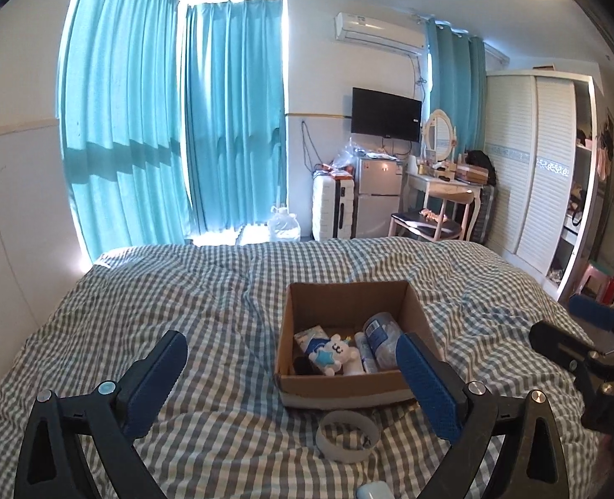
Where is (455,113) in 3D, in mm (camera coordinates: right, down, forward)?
(1622, -1473, 2163)

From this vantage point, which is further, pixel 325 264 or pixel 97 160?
pixel 97 160

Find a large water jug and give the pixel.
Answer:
(283, 225)

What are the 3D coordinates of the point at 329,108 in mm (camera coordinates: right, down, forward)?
(220, -1277, 2088)

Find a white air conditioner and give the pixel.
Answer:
[379, 32]

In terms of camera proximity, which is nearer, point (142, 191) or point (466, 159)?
point (142, 191)

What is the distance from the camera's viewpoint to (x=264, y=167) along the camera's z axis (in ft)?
7.659

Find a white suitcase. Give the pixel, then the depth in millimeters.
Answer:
(329, 208), 2053 millimeters

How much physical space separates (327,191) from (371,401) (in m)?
1.810

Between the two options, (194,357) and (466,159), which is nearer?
(194,357)

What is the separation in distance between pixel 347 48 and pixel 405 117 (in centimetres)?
86.6

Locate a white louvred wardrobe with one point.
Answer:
(532,175)

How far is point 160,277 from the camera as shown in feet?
1.665

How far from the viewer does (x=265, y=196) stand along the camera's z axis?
8.057 feet

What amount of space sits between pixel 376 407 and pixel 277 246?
52.6 cm

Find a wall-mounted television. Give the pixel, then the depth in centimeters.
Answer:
(386, 109), 207.5 centimeters

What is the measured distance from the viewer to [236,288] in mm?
588

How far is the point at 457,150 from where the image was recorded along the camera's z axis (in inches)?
91.87

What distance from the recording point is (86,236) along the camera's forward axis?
0.793 m

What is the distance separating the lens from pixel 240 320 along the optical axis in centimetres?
48.1

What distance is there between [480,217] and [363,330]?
8.656 ft

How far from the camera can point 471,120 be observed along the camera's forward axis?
7.232 ft
